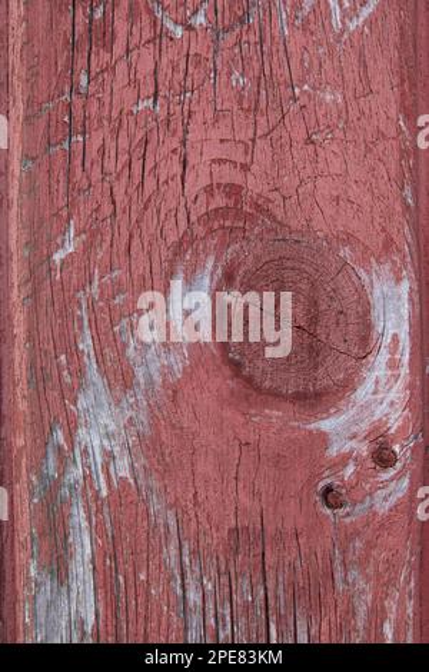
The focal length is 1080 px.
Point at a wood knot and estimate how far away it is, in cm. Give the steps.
Pixel: (311, 319)
Edge pixels: (280, 238), (325, 401)
Size in pixels = sqrt((325 - 280)^2 + (401 - 238)^2) = 169 px
True size ≈ 5.2 cm
Depth = focal length * true size / size in pixels = 1080 * 5.2 / 169 = 33.2 cm
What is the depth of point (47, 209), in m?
0.338
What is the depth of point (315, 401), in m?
0.332
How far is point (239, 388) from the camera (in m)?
0.333
